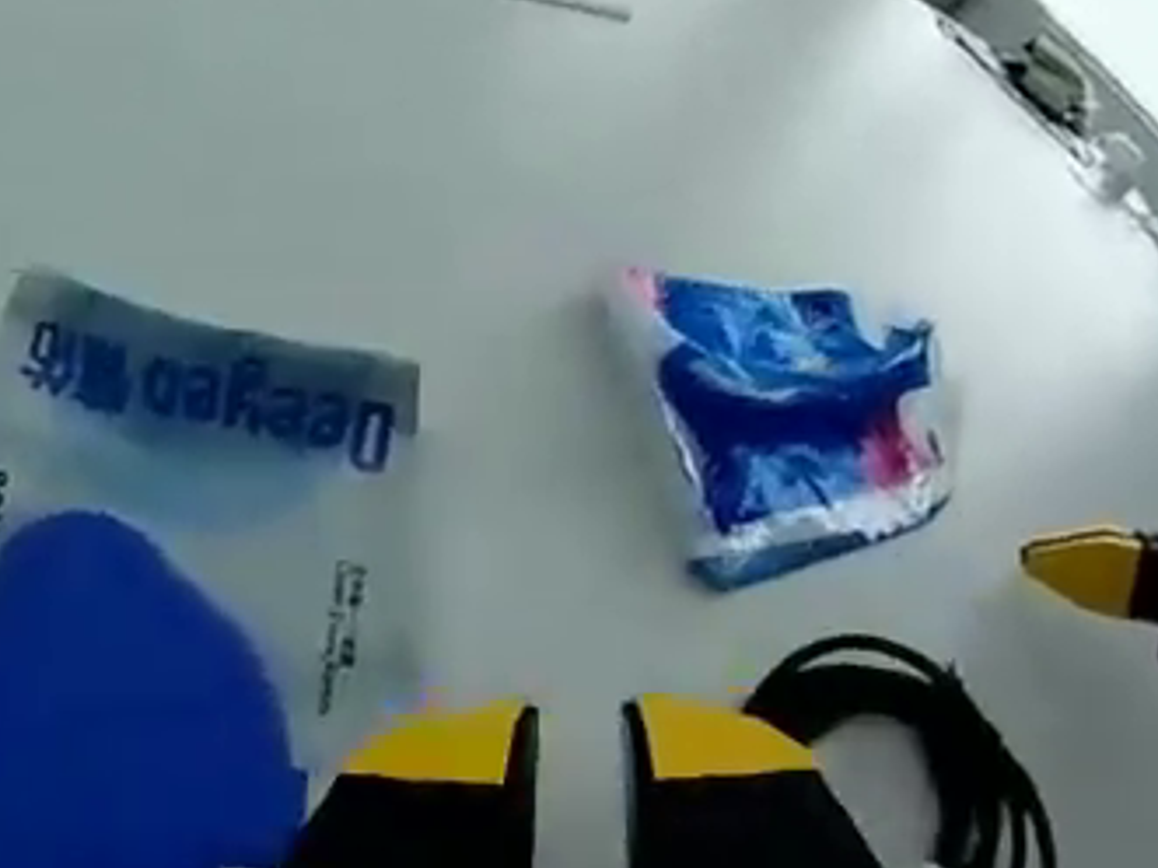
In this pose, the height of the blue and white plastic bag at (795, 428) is 3.5 cm.
